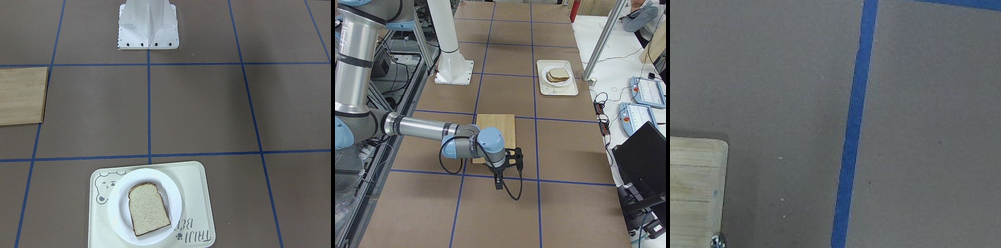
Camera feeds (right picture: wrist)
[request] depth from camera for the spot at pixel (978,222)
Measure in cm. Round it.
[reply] 33
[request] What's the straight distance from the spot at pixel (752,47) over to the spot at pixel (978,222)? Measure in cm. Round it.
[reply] 20
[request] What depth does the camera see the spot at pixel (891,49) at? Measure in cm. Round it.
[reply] 35
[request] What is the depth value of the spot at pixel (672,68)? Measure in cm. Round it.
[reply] 36
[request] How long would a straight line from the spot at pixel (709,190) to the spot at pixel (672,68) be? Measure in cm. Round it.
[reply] 9
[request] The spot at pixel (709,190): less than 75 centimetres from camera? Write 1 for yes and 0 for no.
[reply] 1
